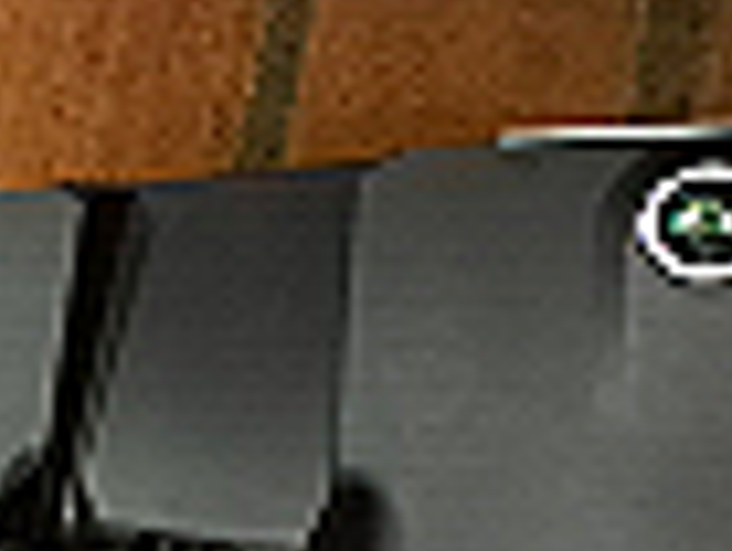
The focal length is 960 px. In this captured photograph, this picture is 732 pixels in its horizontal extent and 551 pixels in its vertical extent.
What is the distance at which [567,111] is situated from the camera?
2.586ft

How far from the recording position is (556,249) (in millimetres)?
492

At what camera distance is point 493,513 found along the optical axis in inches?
18.46

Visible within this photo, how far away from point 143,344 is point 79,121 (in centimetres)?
45.0

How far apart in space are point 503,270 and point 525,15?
381 mm

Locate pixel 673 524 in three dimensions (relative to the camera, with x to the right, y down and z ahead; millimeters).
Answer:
(132, 110, 446)

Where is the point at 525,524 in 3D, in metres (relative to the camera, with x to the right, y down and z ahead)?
(0.073, 0.117, 0.464)

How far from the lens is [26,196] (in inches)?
24.61

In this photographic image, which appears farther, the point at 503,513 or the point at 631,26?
the point at 631,26

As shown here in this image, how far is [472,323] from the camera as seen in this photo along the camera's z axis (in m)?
0.497

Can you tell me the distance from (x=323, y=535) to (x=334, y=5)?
54.2 cm

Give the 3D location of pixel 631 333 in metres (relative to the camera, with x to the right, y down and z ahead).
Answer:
(0.120, 0.028, 0.471)

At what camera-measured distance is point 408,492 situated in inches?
19.02

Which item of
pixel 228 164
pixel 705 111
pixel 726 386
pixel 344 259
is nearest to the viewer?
pixel 726 386

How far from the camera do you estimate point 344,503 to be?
1.610 feet

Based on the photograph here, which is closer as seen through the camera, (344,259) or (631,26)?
(344,259)

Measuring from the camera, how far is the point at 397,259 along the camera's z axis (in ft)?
1.706

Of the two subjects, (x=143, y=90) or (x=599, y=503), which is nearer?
(x=599, y=503)

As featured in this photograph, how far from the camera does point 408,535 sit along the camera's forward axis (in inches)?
18.77

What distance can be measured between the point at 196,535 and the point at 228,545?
2.3 cm

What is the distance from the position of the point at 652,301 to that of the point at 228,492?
24.8 cm

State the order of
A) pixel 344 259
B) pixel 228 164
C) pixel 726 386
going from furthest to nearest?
pixel 228 164 → pixel 344 259 → pixel 726 386
